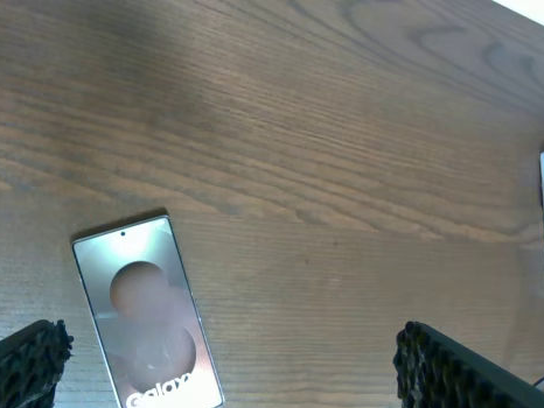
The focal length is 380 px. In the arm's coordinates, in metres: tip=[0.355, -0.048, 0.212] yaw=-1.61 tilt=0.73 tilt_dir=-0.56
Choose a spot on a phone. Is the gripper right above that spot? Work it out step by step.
Phone: pixel (132, 274)
Going straight down, the gripper lands at: (117, 294)
Error right in the image ≈ 0.010 m
Error up in the image ≈ 0.014 m
Image right, in the arm's axes = (cos(yaw), sin(yaw)) = (cos(-1.61), sin(-1.61)) = (-0.039, -0.999)
Image up, in the arm's axes = (-sin(yaw), cos(yaw)) = (0.999, -0.039)
Move = error right × image right + error up × image up = 0.010 × (-0.039, -0.999) + 0.014 × (0.999, -0.039) = (0.014, -0.011) m
Goal = tip + move = (0.355, -0.048) + (0.014, -0.011) = (0.369, -0.059) m
Length of the move = √(0.014² + (-0.011)²) = 0.018 m
Lined up (within 0.02 m)? 0.018 < 0.02, so yes
